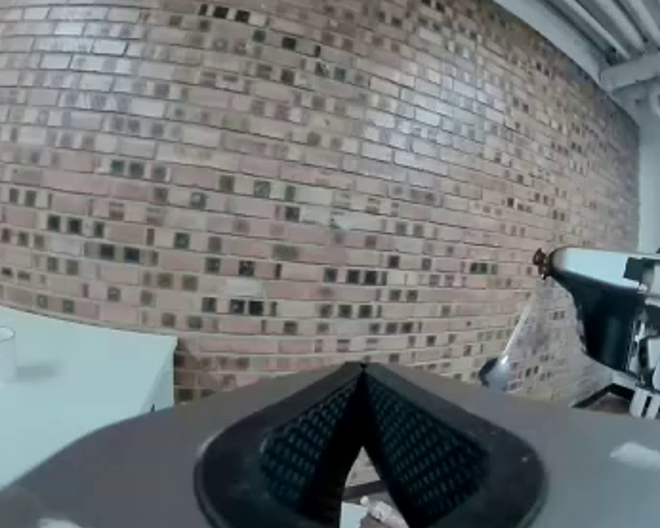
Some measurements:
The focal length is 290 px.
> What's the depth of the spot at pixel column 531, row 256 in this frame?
Its depth is about 118.2 cm.
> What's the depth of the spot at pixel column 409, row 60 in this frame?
Its depth is about 87.4 cm.
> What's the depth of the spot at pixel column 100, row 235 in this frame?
Its depth is about 72.3 cm.
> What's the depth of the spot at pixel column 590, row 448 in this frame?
Its depth is about 3.8 cm.
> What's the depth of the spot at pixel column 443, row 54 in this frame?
Its depth is about 90.4 cm.
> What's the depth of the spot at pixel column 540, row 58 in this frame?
Its depth is about 105.1 cm.
